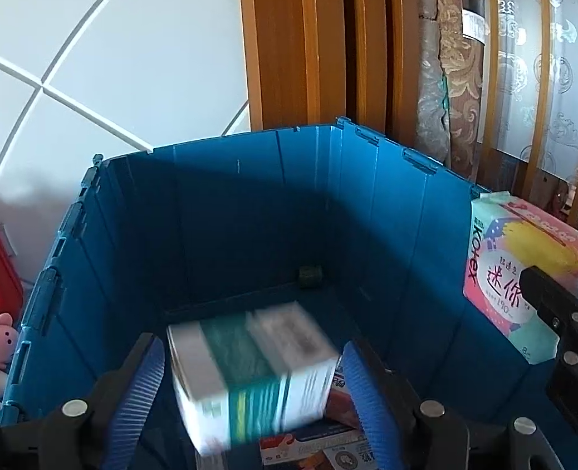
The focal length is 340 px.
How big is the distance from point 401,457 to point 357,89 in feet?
2.718

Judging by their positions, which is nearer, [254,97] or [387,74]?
[254,97]

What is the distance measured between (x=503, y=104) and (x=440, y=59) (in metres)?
0.381

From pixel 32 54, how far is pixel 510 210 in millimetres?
749

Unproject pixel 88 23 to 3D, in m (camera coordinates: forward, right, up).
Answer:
(0.489, -0.373, 0.425)

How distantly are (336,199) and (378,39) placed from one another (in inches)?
18.04

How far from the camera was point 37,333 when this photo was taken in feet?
0.484

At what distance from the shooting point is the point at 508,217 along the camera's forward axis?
6.26 inches

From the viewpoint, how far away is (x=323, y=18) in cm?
61.2

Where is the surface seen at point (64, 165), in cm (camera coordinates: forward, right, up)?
(58.3, -45.5, 15.0)

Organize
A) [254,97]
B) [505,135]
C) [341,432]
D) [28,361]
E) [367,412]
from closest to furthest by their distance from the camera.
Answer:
[367,412] → [28,361] → [341,432] → [254,97] → [505,135]

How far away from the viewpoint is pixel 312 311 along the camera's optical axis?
0.581m

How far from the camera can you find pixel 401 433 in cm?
6.6

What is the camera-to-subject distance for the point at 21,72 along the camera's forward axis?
45.3 centimetres

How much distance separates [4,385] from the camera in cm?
36.2

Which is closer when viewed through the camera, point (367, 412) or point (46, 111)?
point (367, 412)

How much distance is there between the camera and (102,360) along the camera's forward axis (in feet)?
0.747

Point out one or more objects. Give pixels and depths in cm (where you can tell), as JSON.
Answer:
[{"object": "green-and-white box", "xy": [251, 377]}, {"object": "blue crate", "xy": [228, 210], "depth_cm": 54.7}]
